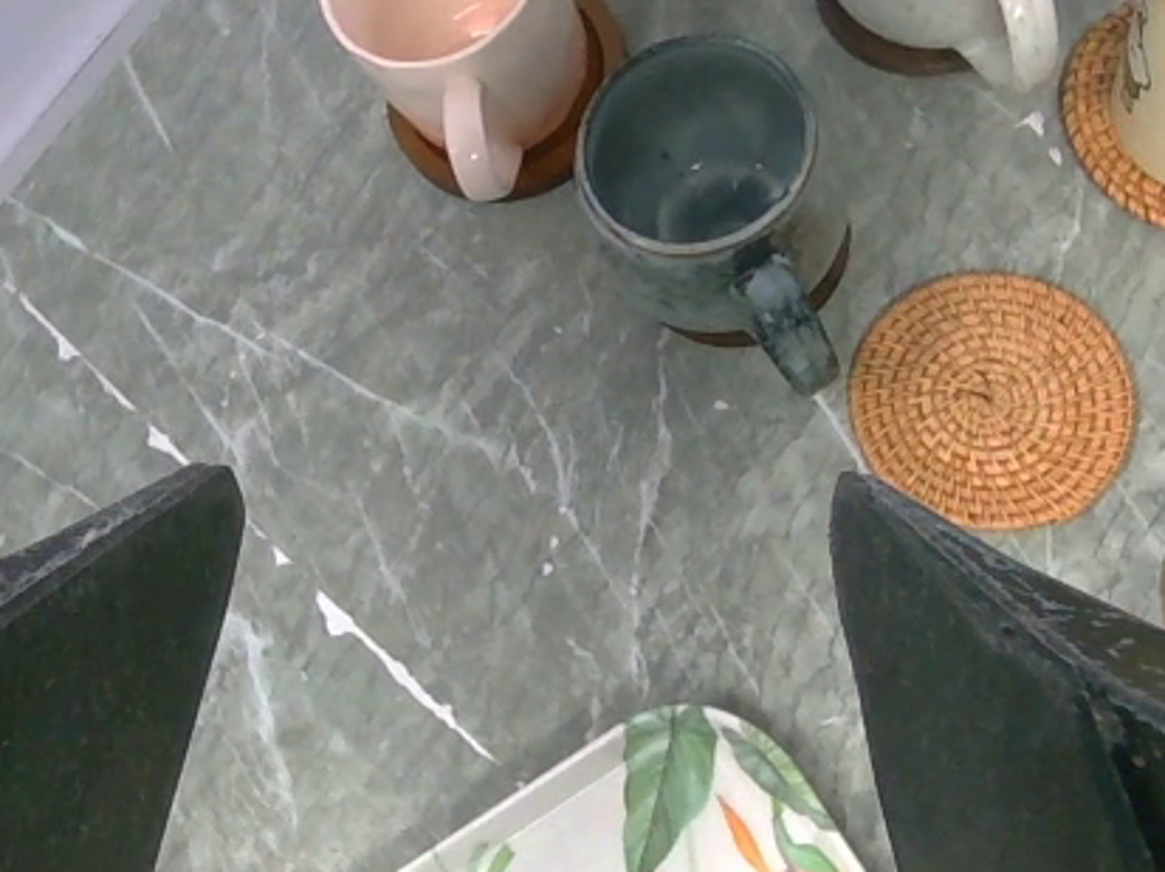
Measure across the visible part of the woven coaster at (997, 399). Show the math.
Physical size ≈ 10.1 cm
Opposite edges: (873, 324), (1119, 472)
Size in pixels = sqrt((1119 - 873)^2 + (472 - 324)^2) = 287 px
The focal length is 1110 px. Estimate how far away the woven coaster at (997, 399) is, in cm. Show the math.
Distance from the camera = focal length * physical size / size in pixels = 1110 * 10.1 / 287 = 39.1 cm
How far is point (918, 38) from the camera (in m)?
0.41
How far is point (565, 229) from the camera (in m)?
0.47
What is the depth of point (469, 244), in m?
0.48
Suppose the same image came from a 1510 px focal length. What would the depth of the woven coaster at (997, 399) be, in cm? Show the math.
Distance from the camera = focal length * physical size / size in pixels = 1510 * 10.1 / 287 = 53.1 cm
